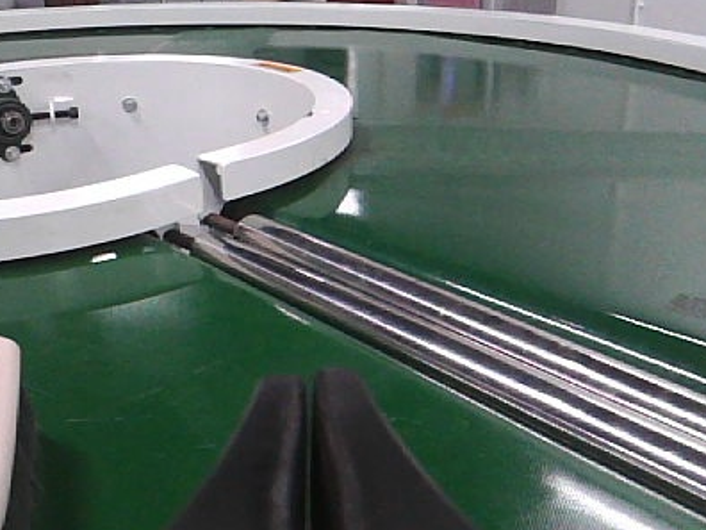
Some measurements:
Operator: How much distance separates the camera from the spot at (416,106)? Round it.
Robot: Around 103 centimeters.
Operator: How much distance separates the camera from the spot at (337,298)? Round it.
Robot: Around 57 centimeters.
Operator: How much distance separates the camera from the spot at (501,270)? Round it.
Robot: Around 61 centimeters.
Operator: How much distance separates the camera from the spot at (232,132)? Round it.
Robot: Around 110 centimeters.
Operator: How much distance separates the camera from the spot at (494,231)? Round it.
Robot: Around 67 centimeters.
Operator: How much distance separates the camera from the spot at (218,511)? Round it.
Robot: Around 9 centimeters.
